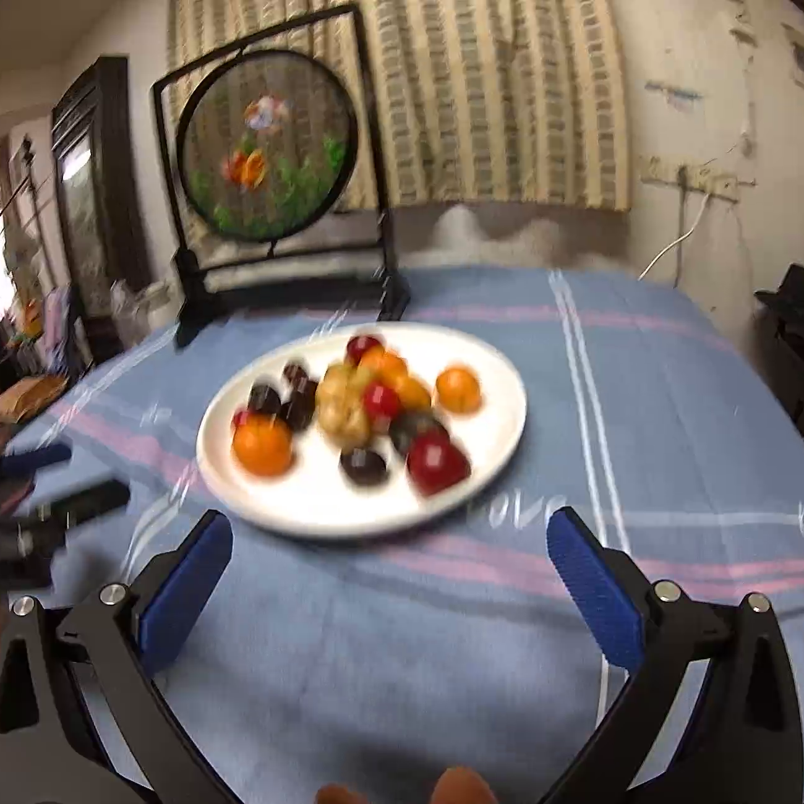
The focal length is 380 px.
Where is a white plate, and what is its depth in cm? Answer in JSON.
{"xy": [312, 501], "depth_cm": 24.5}
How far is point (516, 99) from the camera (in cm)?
70.7
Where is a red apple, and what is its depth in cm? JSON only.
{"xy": [436, 464], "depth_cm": 21.2}
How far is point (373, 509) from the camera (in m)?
0.233
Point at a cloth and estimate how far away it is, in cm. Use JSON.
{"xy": [367, 665], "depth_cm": 15.3}
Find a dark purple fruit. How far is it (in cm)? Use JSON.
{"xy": [364, 467], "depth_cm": 23.8}
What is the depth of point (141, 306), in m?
0.937
